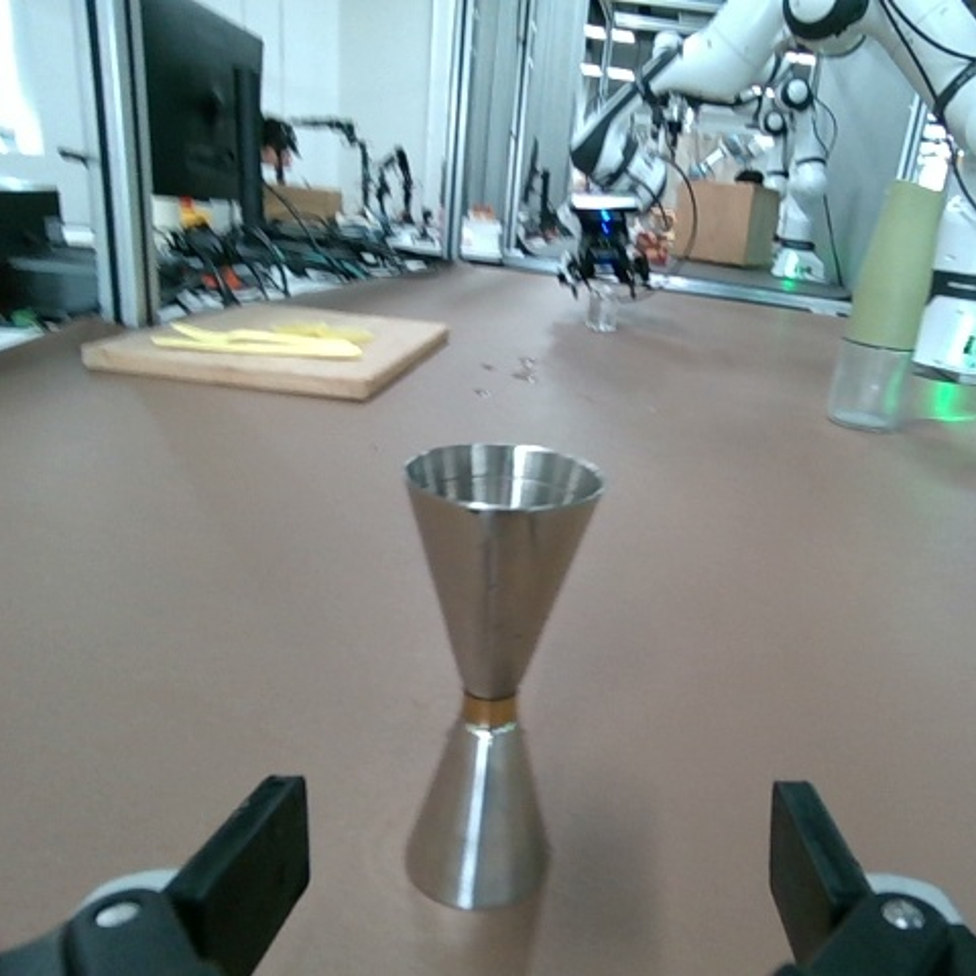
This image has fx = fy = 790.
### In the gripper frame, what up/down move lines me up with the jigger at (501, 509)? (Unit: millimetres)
up by 59

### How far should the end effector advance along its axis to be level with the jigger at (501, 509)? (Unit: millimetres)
10

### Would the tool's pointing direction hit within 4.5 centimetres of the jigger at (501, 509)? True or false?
false

